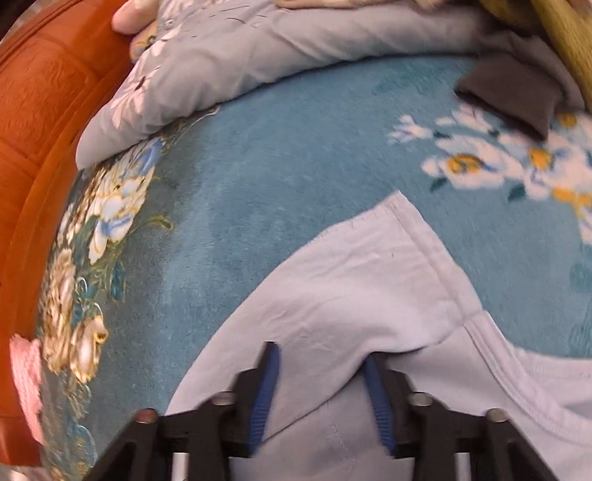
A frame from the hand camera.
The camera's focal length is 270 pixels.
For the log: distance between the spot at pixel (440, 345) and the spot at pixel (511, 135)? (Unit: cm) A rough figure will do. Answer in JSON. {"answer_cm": 16}
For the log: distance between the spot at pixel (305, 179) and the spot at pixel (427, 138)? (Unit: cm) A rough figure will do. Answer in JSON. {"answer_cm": 9}
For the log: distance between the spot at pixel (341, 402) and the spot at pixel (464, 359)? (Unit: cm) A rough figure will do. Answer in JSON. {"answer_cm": 6}
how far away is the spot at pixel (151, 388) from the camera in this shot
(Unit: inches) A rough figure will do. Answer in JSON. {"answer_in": 6}
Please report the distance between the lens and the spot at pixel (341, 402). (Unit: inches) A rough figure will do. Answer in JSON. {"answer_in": 4}
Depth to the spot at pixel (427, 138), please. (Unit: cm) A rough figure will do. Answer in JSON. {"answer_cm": 16}
